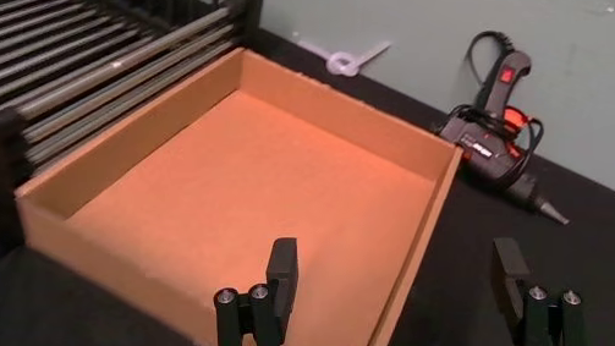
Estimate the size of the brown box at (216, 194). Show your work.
Real span ≈ 20.0 cm
Edges: (97, 139), (411, 284)
Span in pixels = √((411 - 97)² + (284 - 139)²) = 346 px
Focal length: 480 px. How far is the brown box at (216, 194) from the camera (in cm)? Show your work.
Depth = focal length · real span / span in pixels = 480 · 20.0 / 346 = 27.7 cm
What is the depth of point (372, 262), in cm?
30.8
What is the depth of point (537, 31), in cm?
39.9
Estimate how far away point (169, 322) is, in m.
0.242
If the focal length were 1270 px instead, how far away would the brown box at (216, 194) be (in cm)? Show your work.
Depth = focal length · real span / span in pixels = 1270 · 20.0 / 346 = 73.4 cm
